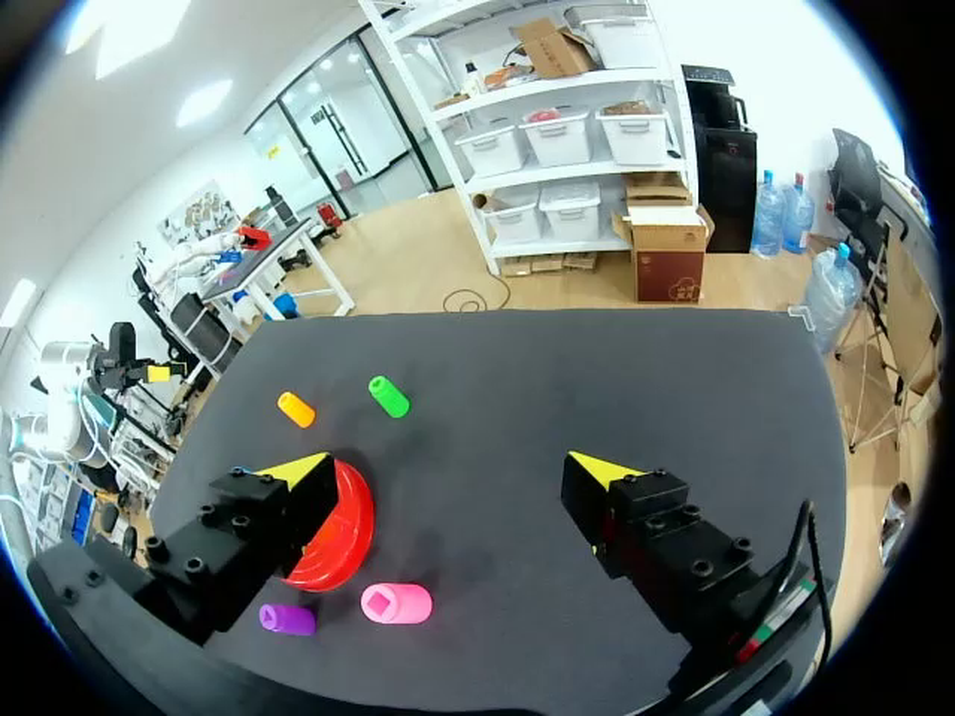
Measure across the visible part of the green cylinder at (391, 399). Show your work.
Real size ≈ 5.7 cm
Edge pixels: (371, 380), (405, 413)
Apparent size = √((405 − 371)² + (413 − 380)²) = 47 px
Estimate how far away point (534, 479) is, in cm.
26.5
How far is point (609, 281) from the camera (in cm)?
144.5
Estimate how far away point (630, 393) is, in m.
0.28
